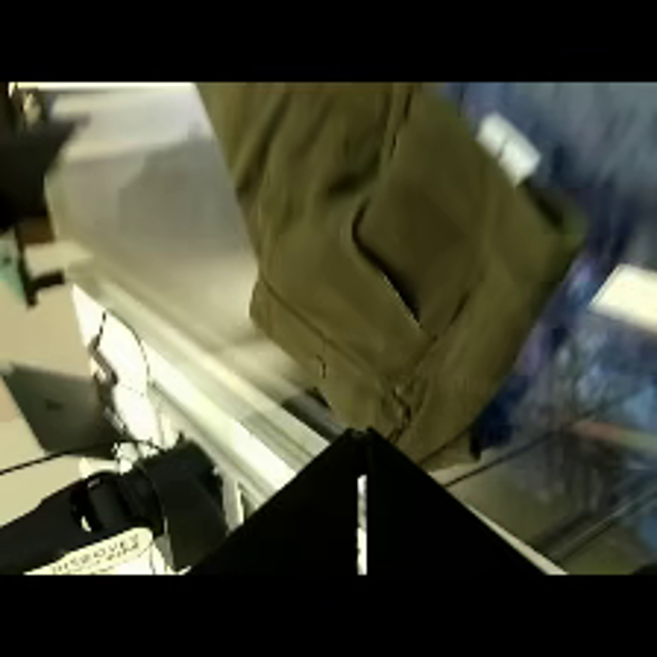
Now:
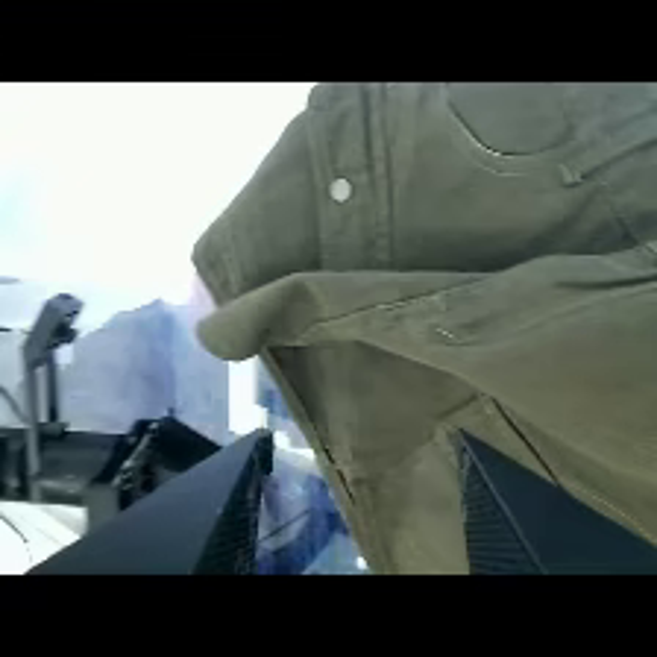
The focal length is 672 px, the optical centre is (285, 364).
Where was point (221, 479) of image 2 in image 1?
on the gripper
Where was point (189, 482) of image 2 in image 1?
on the gripper
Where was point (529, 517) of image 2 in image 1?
on the gripper
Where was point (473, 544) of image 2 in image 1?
on the gripper
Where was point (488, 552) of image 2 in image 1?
on the gripper
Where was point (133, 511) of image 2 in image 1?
on the gripper
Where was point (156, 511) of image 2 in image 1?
on the gripper
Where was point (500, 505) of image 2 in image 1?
on the gripper
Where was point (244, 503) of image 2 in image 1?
on the gripper
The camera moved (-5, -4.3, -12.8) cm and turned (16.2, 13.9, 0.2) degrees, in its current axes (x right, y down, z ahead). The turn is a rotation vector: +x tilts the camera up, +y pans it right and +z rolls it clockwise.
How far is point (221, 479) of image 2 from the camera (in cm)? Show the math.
In image 1: it moves with the camera, so can't triangulate
Depth ≈ 13.2 cm
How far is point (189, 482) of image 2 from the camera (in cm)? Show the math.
In image 1: it moves with the camera, so can't triangulate
Depth ≈ 13.1 cm
